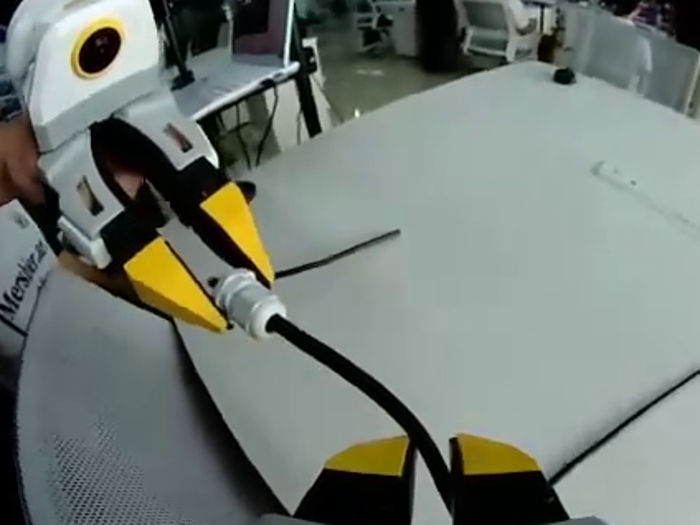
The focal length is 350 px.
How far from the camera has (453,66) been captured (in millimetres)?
3005

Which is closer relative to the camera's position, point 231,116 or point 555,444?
point 555,444

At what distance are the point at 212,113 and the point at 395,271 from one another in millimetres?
386

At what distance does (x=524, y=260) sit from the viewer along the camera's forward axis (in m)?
0.33

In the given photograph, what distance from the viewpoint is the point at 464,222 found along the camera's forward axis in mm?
393

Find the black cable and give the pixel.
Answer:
(359,382)

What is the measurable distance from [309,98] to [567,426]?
743 millimetres

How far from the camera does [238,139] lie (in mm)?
2360

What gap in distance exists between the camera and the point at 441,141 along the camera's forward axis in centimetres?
54.4

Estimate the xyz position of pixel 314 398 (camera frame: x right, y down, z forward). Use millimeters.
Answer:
(-33, 112, 276)

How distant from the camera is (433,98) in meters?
0.70

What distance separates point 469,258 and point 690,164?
54.6 centimetres

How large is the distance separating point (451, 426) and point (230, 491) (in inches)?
7.53

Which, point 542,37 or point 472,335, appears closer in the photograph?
point 472,335

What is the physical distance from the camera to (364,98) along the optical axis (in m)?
2.70

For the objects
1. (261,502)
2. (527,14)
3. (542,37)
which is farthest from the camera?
(542,37)

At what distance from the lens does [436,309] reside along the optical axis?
1.031 ft

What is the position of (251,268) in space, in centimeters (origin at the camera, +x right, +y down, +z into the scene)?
(-4.3, 0.2, 14.7)
